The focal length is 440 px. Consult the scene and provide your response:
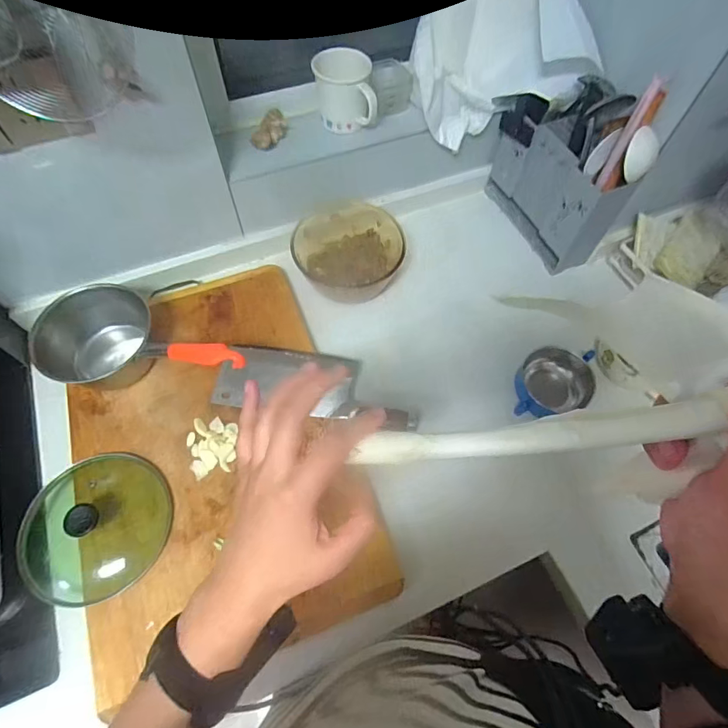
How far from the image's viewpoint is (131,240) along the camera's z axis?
28.74 inches

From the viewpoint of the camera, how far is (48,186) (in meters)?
0.629

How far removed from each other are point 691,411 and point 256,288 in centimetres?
66.6

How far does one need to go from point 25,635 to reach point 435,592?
0.641 meters

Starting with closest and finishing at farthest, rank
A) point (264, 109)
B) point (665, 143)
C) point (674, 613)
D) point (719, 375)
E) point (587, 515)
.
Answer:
point (719, 375)
point (674, 613)
point (587, 515)
point (665, 143)
point (264, 109)

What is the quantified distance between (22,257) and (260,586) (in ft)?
2.295

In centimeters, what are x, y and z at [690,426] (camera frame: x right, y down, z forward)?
(14.6, 2.8, 19.9)

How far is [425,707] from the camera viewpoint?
10.92 inches

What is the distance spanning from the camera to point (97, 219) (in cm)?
69.0

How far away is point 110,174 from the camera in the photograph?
2.070 ft

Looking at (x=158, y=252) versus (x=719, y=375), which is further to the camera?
(x=158, y=252)

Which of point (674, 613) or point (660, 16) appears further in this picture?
point (660, 16)

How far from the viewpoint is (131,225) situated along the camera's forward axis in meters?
0.711

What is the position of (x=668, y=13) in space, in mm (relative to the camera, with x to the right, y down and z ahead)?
(406, -469, 592)

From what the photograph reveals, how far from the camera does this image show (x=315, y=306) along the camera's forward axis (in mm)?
774

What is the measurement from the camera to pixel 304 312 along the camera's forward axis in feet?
2.508

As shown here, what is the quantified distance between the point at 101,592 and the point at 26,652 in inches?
12.23

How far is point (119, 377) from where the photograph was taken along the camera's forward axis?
0.660m

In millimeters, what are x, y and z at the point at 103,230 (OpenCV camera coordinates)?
(-415, -213, 708)

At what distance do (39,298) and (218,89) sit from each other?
0.444 m

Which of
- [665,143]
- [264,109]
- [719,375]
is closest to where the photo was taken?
[719,375]

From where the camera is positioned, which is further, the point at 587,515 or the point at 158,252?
the point at 158,252

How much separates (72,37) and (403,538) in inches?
27.44
